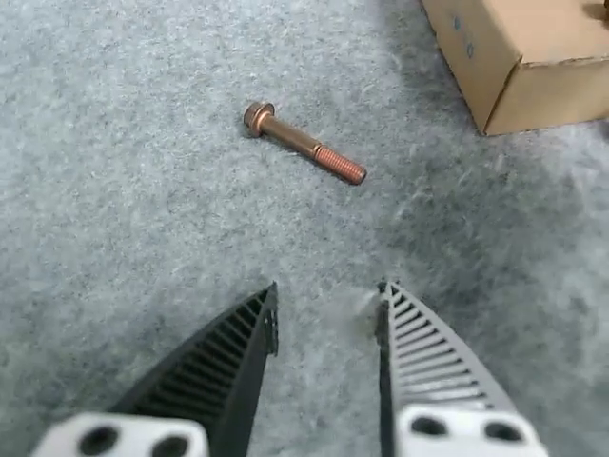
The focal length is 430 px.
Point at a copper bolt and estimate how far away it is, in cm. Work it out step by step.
Pixel: (261, 121)
Endpoints: (248, 109), (356, 184)
Size in the image = sqrt((356 - 248)^2 + (184 - 109)^2) = 131 px
Real size ≈ 7.4 cm
Depth = focal length * real size / size in the image = 430 * 7.4 / 131 = 24.3 cm
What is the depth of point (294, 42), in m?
0.288
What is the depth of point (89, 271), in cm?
21.3
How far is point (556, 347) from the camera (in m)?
0.178
